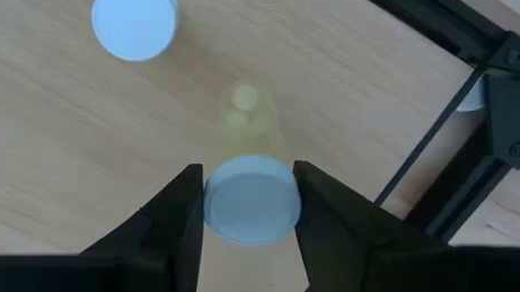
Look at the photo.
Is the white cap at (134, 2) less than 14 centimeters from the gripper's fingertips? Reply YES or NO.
YES

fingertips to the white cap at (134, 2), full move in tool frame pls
left by 3.3 centimeters; up by 4.9 centimeters; forward by 2.1 centimeters

